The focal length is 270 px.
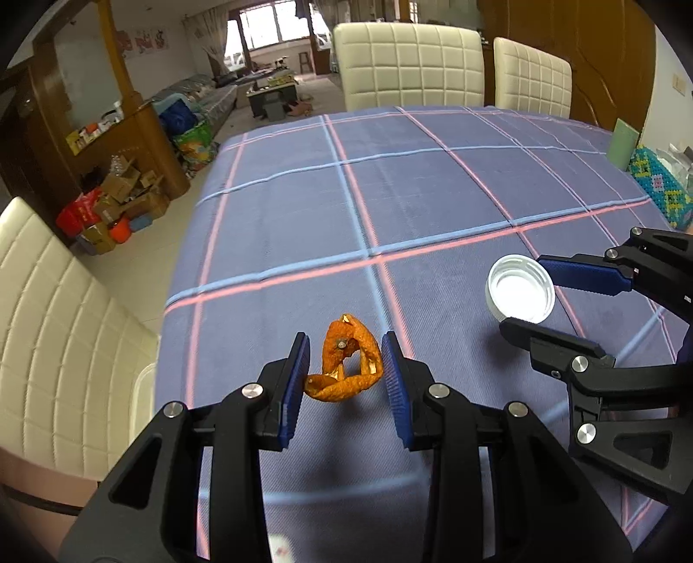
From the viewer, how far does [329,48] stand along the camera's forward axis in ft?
12.992

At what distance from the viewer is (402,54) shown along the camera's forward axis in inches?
18.08

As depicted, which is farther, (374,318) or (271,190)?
(271,190)

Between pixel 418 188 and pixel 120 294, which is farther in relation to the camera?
pixel 120 294

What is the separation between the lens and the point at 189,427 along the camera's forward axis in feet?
0.200

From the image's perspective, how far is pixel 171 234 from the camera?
156.5 cm

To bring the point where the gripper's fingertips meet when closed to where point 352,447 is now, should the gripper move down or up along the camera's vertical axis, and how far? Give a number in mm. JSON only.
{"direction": "down", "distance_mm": 65}

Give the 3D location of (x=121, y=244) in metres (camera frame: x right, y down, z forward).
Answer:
(-1.878, -0.282, 1.630)

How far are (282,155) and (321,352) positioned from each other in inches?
11.89

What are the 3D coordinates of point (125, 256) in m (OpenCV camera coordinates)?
(-1.683, -0.165, 1.519)

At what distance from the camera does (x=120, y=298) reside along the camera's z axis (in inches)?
50.14

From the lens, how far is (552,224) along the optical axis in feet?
0.740

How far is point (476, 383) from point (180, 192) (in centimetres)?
240.6

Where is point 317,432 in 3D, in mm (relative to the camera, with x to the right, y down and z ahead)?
(-17, 94, 142)

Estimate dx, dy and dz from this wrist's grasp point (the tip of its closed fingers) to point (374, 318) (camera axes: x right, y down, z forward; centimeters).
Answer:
(2.0, -0.7, 5.6)

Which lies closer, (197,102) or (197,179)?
(197,179)

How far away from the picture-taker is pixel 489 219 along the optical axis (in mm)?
236

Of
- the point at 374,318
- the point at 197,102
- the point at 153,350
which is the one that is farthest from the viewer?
the point at 197,102

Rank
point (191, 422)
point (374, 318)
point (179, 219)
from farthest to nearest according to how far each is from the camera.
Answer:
point (179, 219), point (374, 318), point (191, 422)

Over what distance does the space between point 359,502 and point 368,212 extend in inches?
9.41

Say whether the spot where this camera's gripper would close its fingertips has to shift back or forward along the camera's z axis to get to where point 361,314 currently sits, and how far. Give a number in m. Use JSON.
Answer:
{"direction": "forward", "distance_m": 0.059}

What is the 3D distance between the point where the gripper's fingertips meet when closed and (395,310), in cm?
6.9

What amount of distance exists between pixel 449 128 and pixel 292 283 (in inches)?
14.82

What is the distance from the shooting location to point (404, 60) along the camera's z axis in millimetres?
472

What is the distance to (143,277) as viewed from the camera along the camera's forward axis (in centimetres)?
134.9

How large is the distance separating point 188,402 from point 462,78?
0.826 m

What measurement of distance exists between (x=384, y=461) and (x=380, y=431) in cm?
1.9
